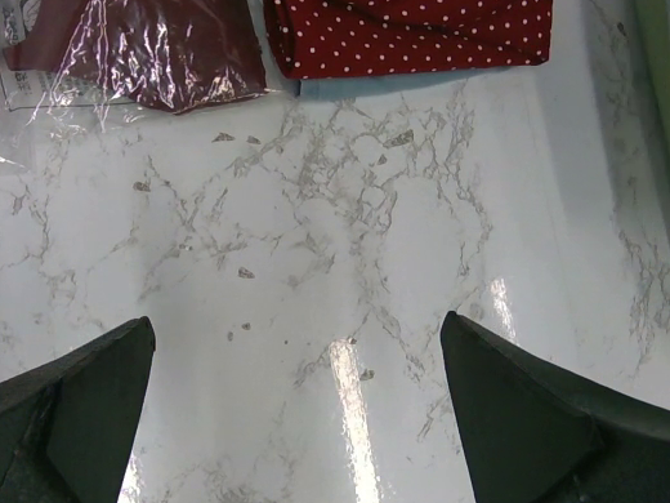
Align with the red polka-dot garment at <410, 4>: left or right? right
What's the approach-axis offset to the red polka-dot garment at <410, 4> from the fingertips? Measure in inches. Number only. 9.9
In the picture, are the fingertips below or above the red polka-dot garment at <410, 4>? below
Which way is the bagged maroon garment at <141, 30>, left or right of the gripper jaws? left
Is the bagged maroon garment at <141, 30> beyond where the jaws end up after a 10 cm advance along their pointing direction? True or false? true
